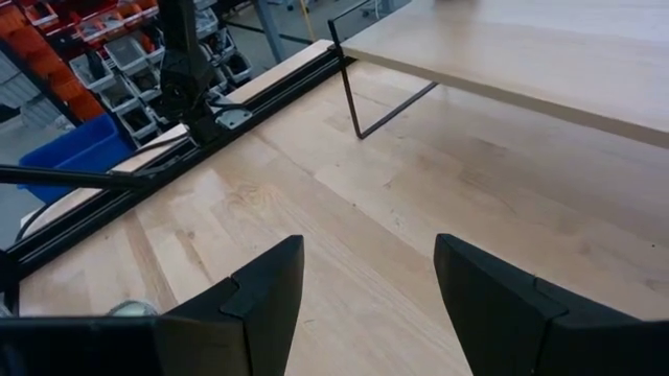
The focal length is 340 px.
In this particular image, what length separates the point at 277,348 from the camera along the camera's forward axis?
0.253ft

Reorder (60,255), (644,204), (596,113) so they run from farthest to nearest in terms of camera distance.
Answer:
(60,255), (644,204), (596,113)

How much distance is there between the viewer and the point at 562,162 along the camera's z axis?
39.1 centimetres

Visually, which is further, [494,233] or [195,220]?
[195,220]

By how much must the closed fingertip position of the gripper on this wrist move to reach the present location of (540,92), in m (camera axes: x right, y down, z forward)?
(0.148, -0.094, 0.150)

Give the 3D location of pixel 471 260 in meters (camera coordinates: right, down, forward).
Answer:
(0.033, 0.017, 0.082)

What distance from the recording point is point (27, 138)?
10.129ft

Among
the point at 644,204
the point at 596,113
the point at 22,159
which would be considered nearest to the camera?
the point at 596,113

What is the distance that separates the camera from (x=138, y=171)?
1.823 feet

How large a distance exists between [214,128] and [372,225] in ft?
1.172

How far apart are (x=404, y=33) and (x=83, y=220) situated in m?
0.555

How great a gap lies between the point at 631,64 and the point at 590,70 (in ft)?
0.087

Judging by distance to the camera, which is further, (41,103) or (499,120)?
(41,103)

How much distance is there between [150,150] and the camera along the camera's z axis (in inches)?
26.30

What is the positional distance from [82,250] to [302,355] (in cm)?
41.5

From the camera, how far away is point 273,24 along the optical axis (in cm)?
256.7

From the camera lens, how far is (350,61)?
2.339 feet

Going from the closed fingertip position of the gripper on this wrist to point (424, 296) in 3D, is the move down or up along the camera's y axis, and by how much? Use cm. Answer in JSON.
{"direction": "down", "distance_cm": 8.4}

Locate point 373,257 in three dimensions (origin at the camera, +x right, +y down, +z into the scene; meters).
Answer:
(0.041, 0.074, 0.370)

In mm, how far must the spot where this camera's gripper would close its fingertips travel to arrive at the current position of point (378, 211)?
308

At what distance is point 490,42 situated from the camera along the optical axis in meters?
0.332

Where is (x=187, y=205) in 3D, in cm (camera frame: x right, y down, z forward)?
(-23.0, 2.4, 52.4)

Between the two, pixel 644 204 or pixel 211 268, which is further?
pixel 211 268

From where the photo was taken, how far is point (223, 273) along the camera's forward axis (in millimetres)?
411

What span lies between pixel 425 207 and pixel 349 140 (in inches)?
7.17

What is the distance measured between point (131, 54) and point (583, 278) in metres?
2.192

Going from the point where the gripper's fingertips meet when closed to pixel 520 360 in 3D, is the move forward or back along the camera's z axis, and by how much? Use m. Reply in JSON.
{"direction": "back", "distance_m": 0.045}
